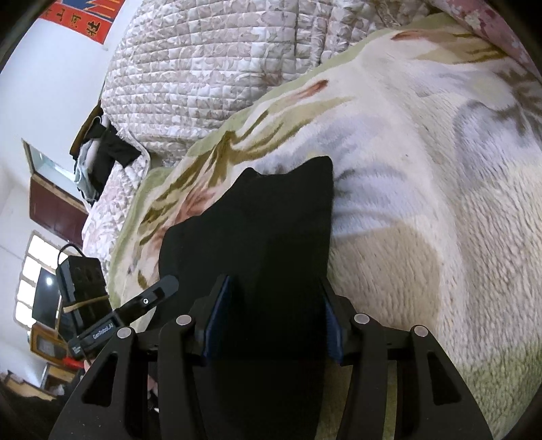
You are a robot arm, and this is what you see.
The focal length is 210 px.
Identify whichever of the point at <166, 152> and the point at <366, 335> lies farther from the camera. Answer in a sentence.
Depth comparison of the point at <166, 152> and the point at <366, 335>: the farther is the point at <166, 152>.
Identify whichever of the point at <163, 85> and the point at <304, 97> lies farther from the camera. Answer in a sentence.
Depth comparison of the point at <163, 85> and the point at <304, 97>: the farther is the point at <163, 85>.
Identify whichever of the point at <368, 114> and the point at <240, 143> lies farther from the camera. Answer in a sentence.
Depth comparison of the point at <368, 114> and the point at <240, 143>: the farther is the point at <240, 143>.
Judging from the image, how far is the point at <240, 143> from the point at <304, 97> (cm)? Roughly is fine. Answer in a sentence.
The point at <240, 143> and the point at <304, 97> are 14 cm apart.
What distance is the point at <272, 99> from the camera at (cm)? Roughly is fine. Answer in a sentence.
From where the picture was taken, the point at <272, 99> is about 30 cm away.
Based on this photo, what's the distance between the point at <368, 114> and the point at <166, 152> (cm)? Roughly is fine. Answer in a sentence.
A straight line from the point at <368, 114> to the point at <166, 152> would be 61 cm long.
